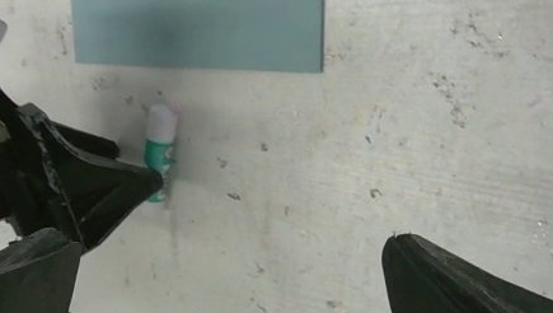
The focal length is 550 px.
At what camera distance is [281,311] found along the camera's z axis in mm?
378

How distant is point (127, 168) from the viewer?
0.36m

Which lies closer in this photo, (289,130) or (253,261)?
(289,130)

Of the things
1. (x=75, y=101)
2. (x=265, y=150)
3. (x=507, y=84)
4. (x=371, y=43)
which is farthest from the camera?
(x=75, y=101)

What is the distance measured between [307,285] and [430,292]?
0.25 meters

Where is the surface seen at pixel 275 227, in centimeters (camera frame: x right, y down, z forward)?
(-0.1, 4.7, 36.5)

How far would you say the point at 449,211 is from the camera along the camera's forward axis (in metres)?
0.30

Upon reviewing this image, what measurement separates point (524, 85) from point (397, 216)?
96 mm

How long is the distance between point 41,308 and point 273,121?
0.793 feet

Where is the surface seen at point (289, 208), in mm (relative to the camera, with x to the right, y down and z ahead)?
(8, 33, 357)

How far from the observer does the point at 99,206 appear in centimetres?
34.8

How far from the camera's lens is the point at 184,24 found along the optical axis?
371mm

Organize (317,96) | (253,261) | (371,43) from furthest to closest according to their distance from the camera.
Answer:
(253,261), (317,96), (371,43)

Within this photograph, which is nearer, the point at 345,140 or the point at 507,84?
the point at 507,84

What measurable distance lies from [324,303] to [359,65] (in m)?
0.15

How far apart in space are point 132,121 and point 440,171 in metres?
0.23

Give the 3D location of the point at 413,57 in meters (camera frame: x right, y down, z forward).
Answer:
(0.071, -0.051, 0.294)

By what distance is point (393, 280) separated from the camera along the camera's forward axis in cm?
14.2

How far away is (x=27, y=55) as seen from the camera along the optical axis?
18.67 inches

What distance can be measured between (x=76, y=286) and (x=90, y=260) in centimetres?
4.2

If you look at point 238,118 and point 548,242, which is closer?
point 548,242

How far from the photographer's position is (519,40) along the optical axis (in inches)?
10.49

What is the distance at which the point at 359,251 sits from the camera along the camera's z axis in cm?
33.5
